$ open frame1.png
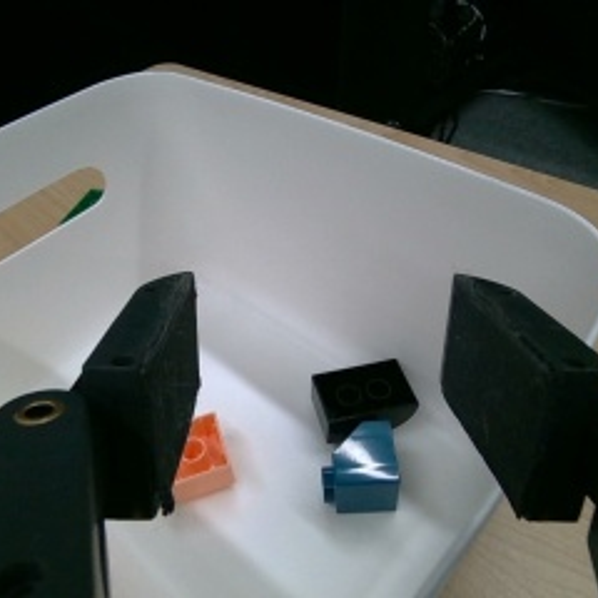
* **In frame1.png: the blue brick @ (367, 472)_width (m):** 0.03
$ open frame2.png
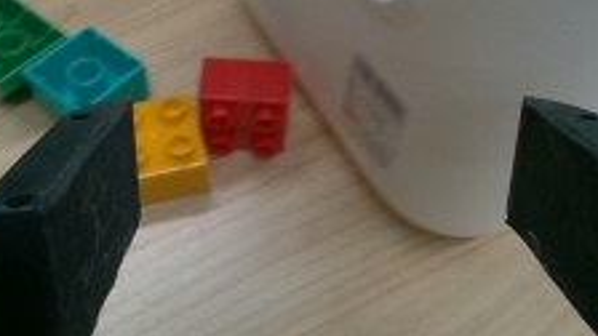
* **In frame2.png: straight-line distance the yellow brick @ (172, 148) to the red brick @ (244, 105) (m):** 0.03
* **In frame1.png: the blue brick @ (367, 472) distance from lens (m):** 0.24
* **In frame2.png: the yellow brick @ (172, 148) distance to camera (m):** 0.19
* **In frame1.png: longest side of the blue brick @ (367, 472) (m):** 0.04
